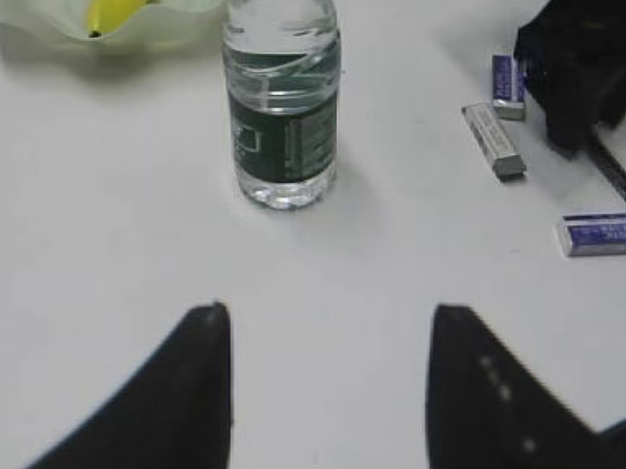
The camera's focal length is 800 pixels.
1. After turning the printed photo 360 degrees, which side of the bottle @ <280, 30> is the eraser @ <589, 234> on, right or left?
right
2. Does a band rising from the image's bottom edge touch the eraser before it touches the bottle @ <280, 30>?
yes
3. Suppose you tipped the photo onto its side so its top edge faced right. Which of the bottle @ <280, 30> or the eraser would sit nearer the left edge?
the eraser
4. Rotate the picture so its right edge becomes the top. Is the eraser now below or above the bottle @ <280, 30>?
above
